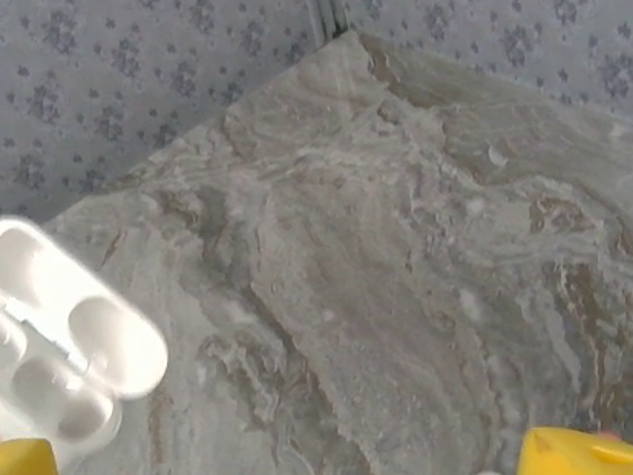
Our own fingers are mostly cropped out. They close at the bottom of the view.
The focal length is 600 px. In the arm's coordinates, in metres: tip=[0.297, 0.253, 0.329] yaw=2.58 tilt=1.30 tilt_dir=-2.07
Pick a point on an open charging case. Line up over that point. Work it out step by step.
Open charging case: pixel (20, 334)
Going straight down, the gripper lands: below the image
Offset right in the image ≈ -0.068 m
Offset up in the image ≈ 0.044 m
Image right, in the arm's axes = (cos(yaw), sin(yaw)) = (cos(2.58), sin(2.58)) = (-0.846, 0.533)
Image up, in the arm's axes = (-sin(yaw), cos(yaw)) = (-0.533, -0.846)
Move = offset right × image right + offset up × image up = -0.068 × (-0.846, 0.533) + 0.044 × (-0.533, -0.846) = (0.034, -0.073) m
Goal = tip + move = (0.297, 0.253) + (0.034, -0.073) = (0.331, 0.180) m
Length of the move = √(0.034² + (-0.073)²) = 0.081 m
Lined up before the move (within 0.02 m)? 0.081 ≥ 0.02, so no
